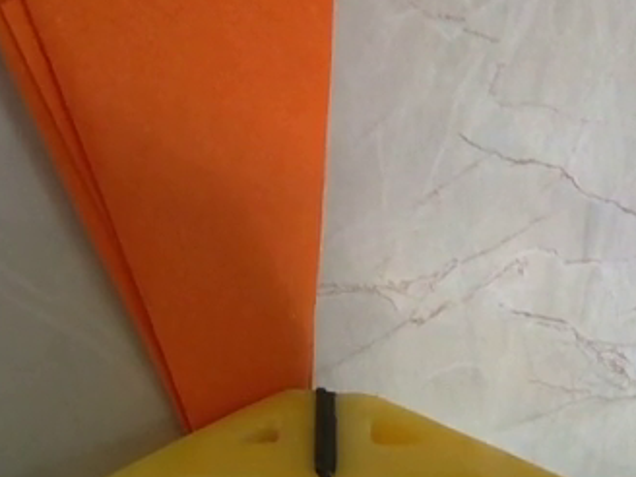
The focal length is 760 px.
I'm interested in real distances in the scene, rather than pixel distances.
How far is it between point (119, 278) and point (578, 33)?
83 mm

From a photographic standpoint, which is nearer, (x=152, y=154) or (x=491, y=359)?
(x=152, y=154)

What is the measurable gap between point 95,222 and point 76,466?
25 mm

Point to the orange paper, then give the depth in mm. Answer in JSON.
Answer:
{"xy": [177, 12], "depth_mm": 68}

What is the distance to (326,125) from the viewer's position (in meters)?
0.082

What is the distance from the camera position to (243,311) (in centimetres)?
8.2

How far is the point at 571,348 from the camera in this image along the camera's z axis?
0.454 feet

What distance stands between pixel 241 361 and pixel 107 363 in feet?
0.047

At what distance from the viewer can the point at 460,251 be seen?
111 millimetres

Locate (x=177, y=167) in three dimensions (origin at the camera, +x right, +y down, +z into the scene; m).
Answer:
(-0.013, -0.007, 0.073)

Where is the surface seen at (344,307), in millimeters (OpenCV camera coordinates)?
(3, 9, 98)

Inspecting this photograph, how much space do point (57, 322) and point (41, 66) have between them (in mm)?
24

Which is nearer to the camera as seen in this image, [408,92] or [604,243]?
[408,92]

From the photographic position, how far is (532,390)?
0.436ft

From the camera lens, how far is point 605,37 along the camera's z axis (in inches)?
4.84

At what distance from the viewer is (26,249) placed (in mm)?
69

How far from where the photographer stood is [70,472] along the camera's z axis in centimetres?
7.8

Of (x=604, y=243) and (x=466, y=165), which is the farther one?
(x=604, y=243)
